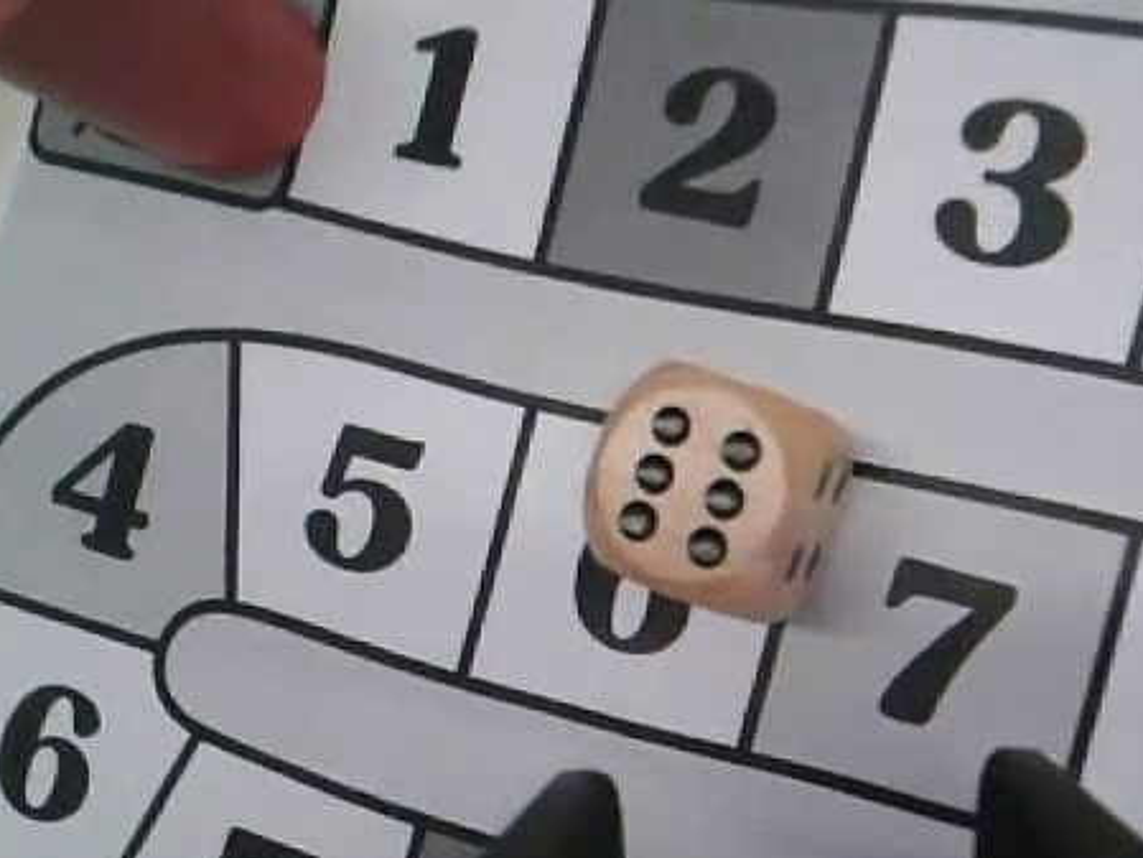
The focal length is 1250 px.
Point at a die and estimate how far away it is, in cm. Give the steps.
Pixel: (719, 477)
Opposite edges: (594, 452), (833, 532)
Size in the image = sqrt((833 - 594)^2 + (532 - 452)^2) = 252 px
Real size ≈ 3.5 cm
Distance from the camera = focal length * real size / size in the image = 1250 * 3.5 / 252 = 17.4 cm
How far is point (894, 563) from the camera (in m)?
0.183
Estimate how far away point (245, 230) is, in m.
0.210
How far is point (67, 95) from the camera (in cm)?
17.5
